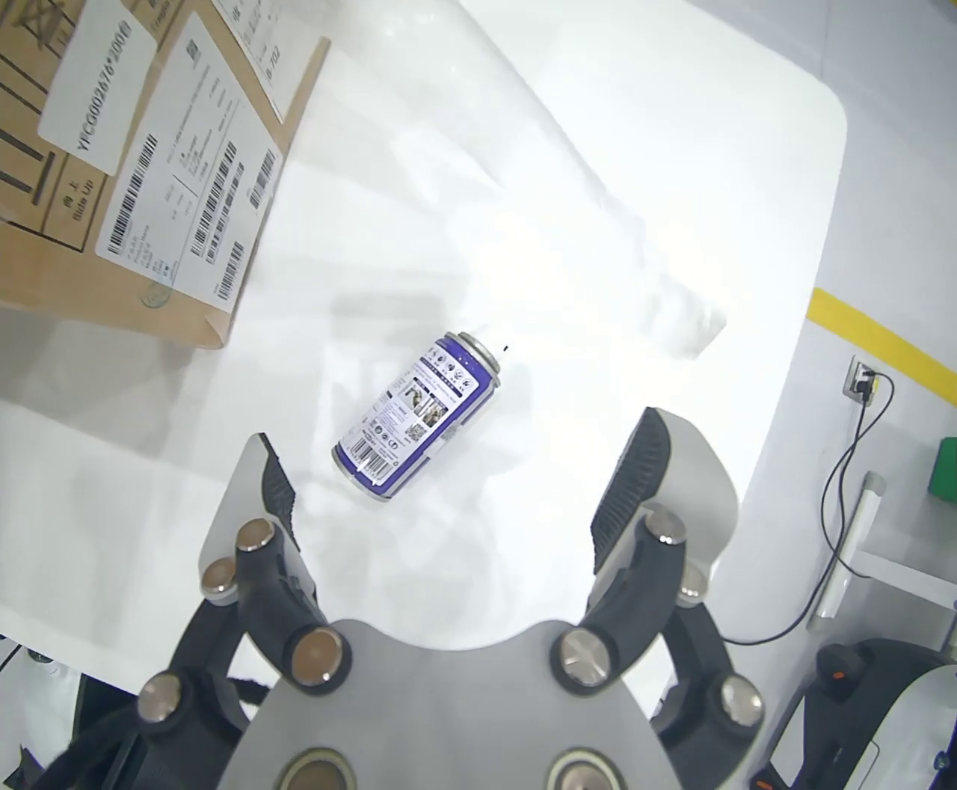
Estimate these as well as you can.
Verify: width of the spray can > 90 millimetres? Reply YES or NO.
NO.
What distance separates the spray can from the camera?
Around 186 millimetres.
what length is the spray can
Around 97 millimetres.
